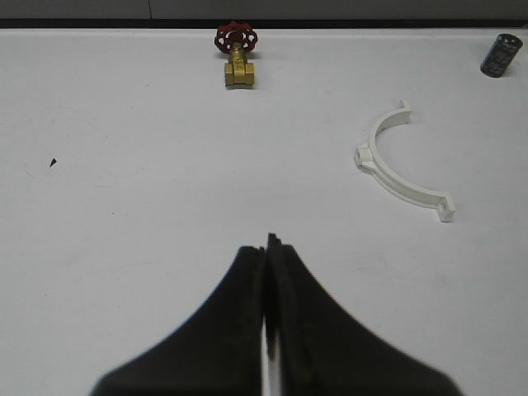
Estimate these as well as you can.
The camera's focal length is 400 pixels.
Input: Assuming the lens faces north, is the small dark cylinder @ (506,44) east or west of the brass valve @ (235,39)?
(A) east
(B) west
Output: (A) east
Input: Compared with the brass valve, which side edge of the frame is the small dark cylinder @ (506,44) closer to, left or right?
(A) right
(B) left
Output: (A) right
